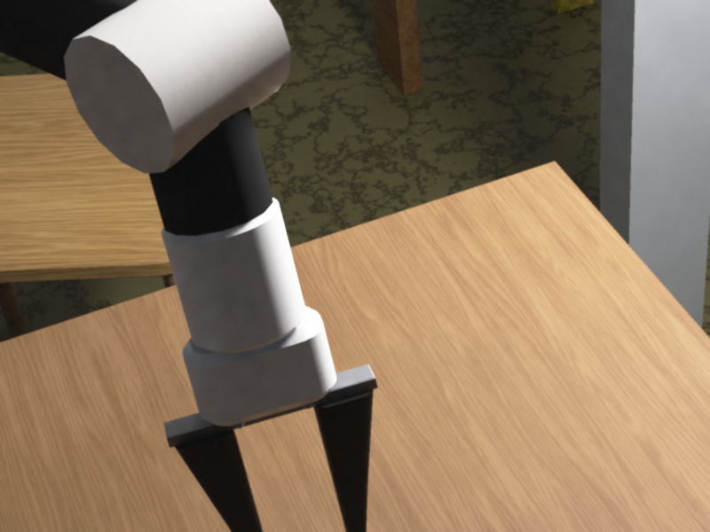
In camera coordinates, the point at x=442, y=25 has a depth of 3.01 m.
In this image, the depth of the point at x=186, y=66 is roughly 0.64 m.
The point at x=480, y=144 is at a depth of 2.71 m.
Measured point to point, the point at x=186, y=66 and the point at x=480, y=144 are 2.09 m apart.
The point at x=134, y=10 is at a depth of 0.65 m.
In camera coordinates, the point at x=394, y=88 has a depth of 2.87 m.
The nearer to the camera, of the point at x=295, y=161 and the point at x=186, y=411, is the point at x=186, y=411.
